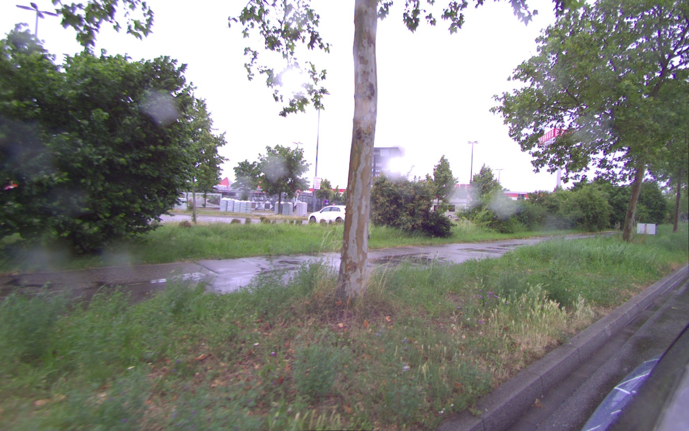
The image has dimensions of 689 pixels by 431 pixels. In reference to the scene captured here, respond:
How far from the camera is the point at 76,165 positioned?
7185 mm

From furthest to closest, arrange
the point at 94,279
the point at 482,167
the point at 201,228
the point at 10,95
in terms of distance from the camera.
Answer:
the point at 482,167 > the point at 201,228 > the point at 10,95 > the point at 94,279

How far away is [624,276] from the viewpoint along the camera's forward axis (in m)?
7.47

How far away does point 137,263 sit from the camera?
807cm

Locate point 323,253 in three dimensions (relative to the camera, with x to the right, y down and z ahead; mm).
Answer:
(-210, 526, 4591)

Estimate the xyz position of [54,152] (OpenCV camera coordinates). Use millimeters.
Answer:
(-5724, -1146, 7145)

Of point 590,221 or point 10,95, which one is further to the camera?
point 590,221

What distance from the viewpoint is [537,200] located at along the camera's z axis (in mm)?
27986

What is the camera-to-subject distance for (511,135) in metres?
14.0

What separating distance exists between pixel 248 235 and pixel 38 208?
680 cm

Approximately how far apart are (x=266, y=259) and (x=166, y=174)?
312 centimetres

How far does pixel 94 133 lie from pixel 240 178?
49.6 m

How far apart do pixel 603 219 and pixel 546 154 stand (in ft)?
60.0

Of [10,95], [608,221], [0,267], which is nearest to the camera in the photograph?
[0,267]

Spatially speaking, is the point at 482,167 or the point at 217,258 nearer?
the point at 217,258

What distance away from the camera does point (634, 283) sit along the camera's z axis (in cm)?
690

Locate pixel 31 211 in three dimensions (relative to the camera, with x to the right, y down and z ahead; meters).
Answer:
(-6.92, 0.00, 7.98)

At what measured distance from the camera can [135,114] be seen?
7.67 metres

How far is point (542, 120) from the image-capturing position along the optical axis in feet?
51.2

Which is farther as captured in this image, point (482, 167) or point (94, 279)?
point (482, 167)

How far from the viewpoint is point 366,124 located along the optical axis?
13.7 feet

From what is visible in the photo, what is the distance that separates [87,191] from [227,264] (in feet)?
10.8

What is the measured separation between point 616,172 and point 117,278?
64.7 feet
